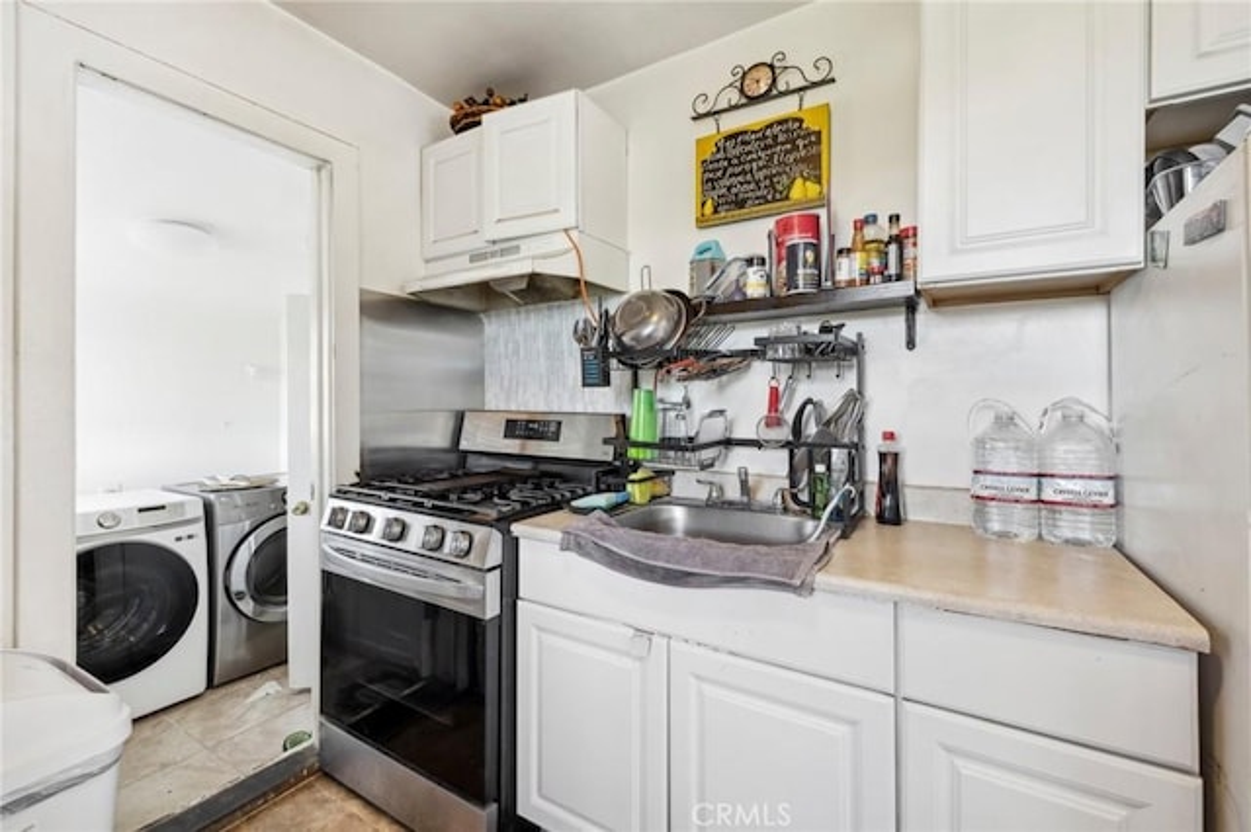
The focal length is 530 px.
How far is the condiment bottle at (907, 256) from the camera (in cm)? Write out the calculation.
Opposite edges: (908, 224), (908, 280)
True size ≈ 14.9 cm
Apparent size = 280 - 224 = 56 px
Distance = focal length * true size / apparent size = 530 * 14.9 / 56 = 141.0 cm
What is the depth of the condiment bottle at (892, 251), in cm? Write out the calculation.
Opposite edges: (894, 213), (893, 281)
True size ≈ 18.6 cm
Apparent size = sqrt((894 - 893)^2 + (281 - 213)^2) = 68 px
Distance = focal length * true size / apparent size = 530 * 18.6 / 68 = 145.0 cm
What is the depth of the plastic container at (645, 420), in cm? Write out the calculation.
Opposite edges: (645, 387), (642, 461)
True size ≈ 24.4 cm
Apparent size = sqrt((645 - 642)^2 + (461 - 387)^2) = 74 px
Distance = focal length * true size / apparent size = 530 * 24.4 / 74 = 174.8 cm
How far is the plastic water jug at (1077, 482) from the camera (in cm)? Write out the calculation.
Opposite edges: (1076, 399), (1075, 544)
True size ≈ 33.9 cm
Apparent size = sqrt((1076 - 1075)^2 + (544 - 399)^2) = 145 px
Distance = focal length * true size / apparent size = 530 * 33.9 / 145 = 123.9 cm
